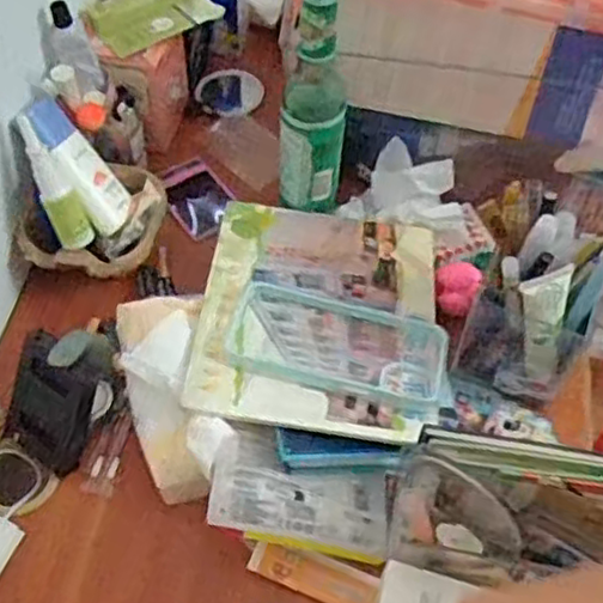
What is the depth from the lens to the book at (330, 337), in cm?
56.7
